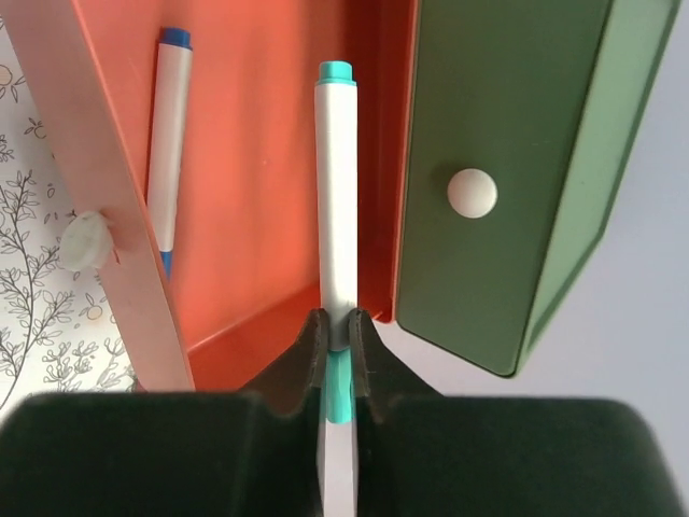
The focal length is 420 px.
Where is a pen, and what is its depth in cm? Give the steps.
Location: (176, 53)
Edges: (150, 151), (180, 153)
Size in pixels = sqrt((180 - 150)^2 + (153 - 151)^2) = 30 px
Real size ≈ 1.2 cm
Distance from the camera = focal length * real size / size in pixels = 420 * 1.2 / 30 = 16.8 cm
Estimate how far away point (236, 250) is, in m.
0.231
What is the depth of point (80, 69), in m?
0.110
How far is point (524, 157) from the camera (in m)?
0.171
